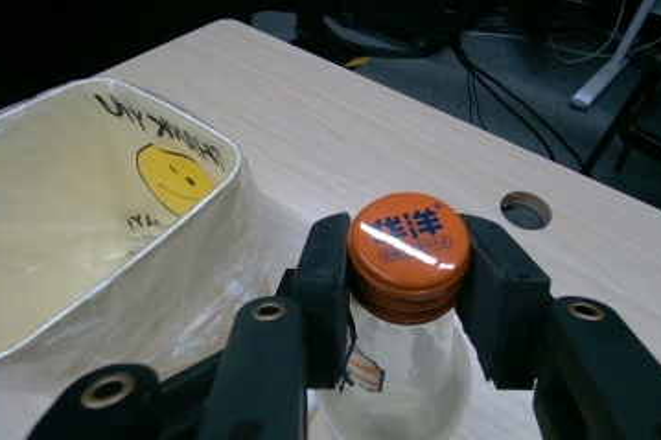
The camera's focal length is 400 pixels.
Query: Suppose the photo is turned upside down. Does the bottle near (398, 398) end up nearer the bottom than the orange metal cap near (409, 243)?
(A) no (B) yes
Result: (A) no
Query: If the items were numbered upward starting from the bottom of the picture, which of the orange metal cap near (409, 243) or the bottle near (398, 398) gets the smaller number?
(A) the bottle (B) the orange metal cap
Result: (A) the bottle
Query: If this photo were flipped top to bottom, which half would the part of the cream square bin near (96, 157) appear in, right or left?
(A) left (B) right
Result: (A) left
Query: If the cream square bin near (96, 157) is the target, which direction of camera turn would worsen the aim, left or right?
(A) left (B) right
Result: (B) right
